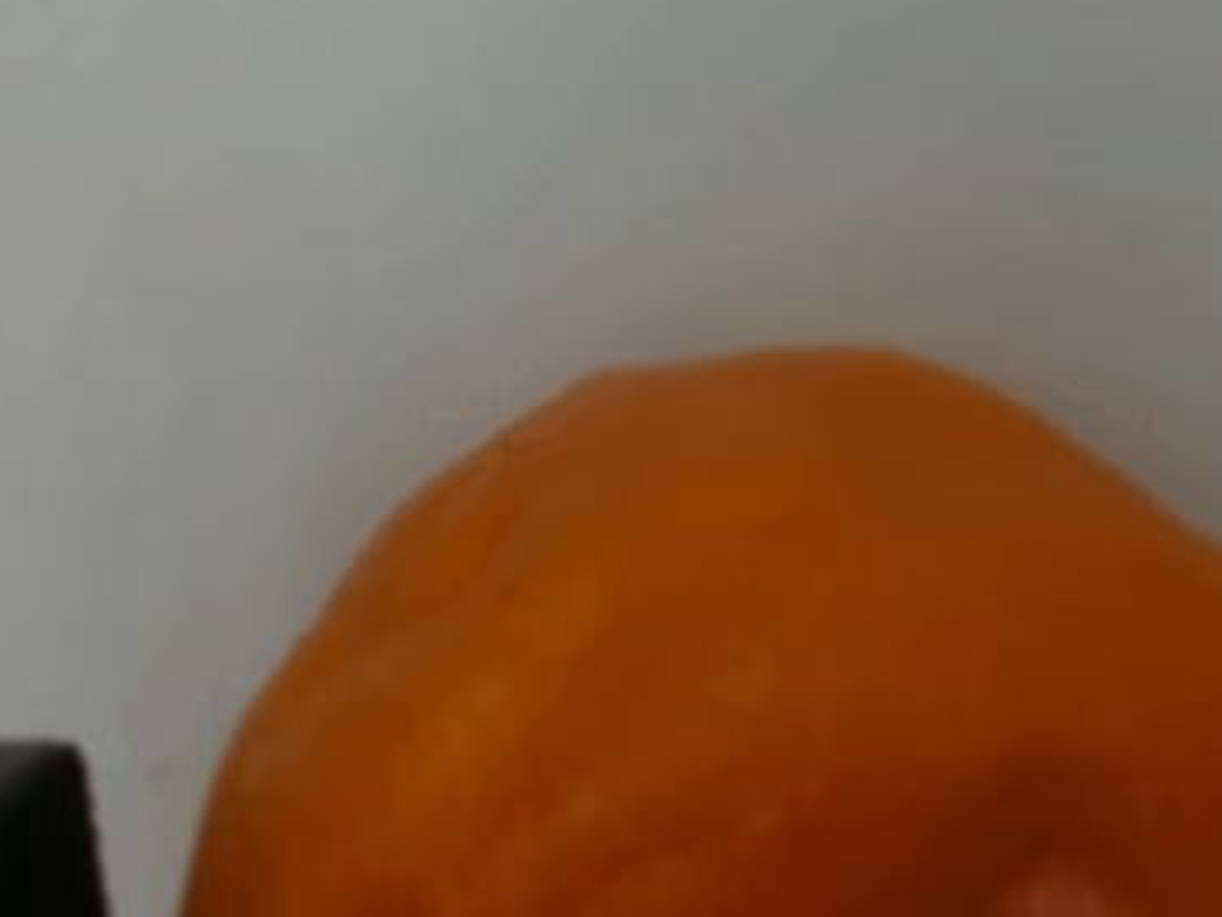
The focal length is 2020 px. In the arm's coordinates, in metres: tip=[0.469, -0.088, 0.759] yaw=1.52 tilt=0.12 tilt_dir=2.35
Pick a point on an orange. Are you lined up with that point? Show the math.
Orange: at (817, 740)
Going straight down, the gripper lands at: (856, 833)
Gap right in the image ≈ -0.004 m
Gap up in the image ≈ 0.018 m
Image right, in the arm's axes = (cos(yaw), sin(yaw)) = (cos(1.52), sin(1.52)) = (0.051, 0.999)
Image up, in the arm's axes = (-sin(yaw), cos(yaw)) = (-0.999, 0.051)
Move = gap right · image right + gap up · image up = -0.004 · (0.051, 0.999) + 0.018 · (-0.999, 0.051) = (-0.018, -0.003) m
New position = tip + move = (0.469, -0.088) + (-0.018, -0.003) = (0.451, -0.091) m
Length of the move = √((-0.018)² + (-0.003)²) = 0.018 m
Lined up (within 0.02 m)? 0.018 < 0.02, so yes
